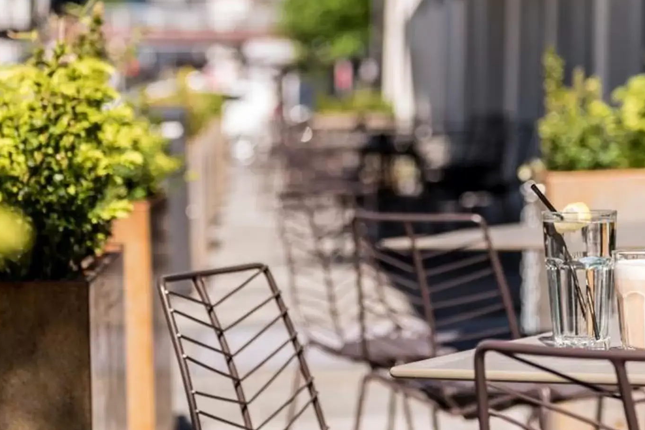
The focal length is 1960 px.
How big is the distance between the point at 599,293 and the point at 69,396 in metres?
1.08

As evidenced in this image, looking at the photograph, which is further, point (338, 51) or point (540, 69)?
point (338, 51)

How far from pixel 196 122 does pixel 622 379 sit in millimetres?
12098

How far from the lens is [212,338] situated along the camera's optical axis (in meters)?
8.31

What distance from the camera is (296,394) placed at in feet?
12.2

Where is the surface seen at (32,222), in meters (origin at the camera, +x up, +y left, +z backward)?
(-0.01, 0.58, -3.95)

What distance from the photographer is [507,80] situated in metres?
22.0

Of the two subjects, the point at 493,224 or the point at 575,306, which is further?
the point at 493,224

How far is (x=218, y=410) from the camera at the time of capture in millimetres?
7217

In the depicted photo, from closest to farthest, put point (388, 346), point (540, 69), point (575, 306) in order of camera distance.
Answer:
point (575, 306) → point (388, 346) → point (540, 69)

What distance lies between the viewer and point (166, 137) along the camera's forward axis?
20.6ft

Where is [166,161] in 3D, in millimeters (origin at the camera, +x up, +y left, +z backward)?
(160, 463, -5816)

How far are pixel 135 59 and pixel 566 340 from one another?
159 inches

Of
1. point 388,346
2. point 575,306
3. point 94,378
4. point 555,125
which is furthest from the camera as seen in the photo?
point 555,125

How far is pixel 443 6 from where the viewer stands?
93.3ft

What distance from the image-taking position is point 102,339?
3989mm

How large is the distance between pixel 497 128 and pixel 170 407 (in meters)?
13.1

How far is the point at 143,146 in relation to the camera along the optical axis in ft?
17.6

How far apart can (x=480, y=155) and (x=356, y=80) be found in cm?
4499

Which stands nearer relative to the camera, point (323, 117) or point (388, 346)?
point (388, 346)

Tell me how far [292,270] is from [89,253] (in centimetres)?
228

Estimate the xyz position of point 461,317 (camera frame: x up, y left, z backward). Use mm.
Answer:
(-257, -350, -4923)

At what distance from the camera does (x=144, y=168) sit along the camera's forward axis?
5563mm
